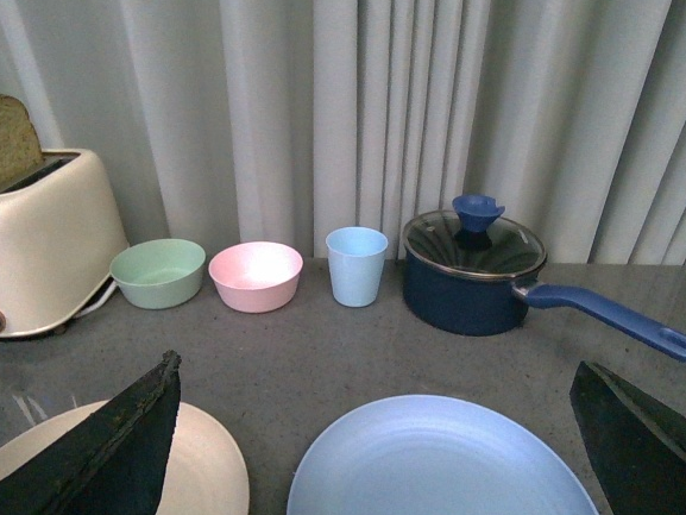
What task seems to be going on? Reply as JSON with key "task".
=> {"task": "handling or arranging kitchenware on a table"}
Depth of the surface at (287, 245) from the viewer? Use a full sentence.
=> The surface at (287, 245) appears at a camera distance of 71.1 centimetres.
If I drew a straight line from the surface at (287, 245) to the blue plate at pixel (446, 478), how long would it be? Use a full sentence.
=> Measured in 3D, the distance from the surface at (287, 245) to the blue plate at pixel (446, 478) is 41.9 centimetres.
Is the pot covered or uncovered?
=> The pot is covered with a lid.
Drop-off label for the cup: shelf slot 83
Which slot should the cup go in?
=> Shelf slot 83
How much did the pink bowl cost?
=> The photo can't show what the pink bowl cost.
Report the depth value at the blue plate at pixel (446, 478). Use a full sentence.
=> Judging by eye, the blue plate at pixel (446, 478) is 38.4 centimetres from the camera.
